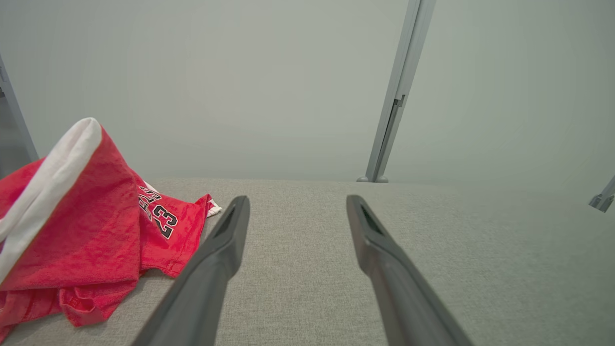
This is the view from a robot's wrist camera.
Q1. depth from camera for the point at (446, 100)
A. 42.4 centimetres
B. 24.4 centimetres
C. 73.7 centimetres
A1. C

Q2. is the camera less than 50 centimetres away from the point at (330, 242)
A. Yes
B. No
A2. A

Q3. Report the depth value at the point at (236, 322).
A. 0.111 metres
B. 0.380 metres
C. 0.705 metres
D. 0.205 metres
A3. D

